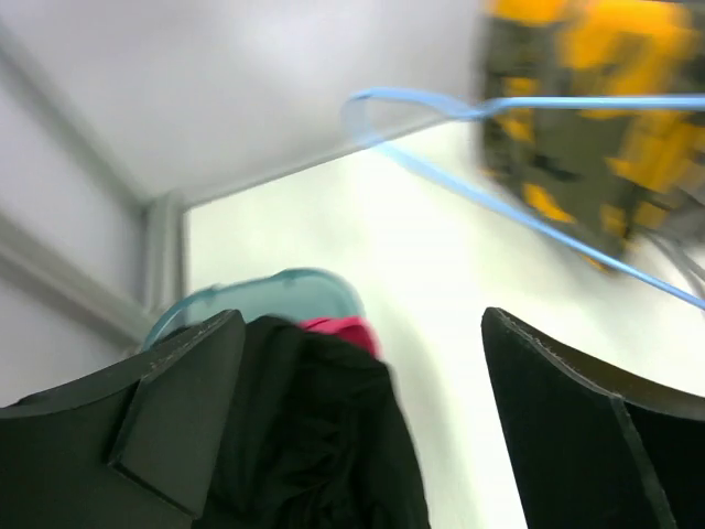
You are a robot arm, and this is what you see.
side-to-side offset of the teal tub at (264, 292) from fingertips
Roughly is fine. Left: 11 centimeters
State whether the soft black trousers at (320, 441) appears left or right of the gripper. Left
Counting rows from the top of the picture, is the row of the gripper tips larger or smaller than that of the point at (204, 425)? Smaller
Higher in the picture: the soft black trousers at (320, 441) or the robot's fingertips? The robot's fingertips
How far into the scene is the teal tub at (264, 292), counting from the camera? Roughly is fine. Roughly 51 centimeters
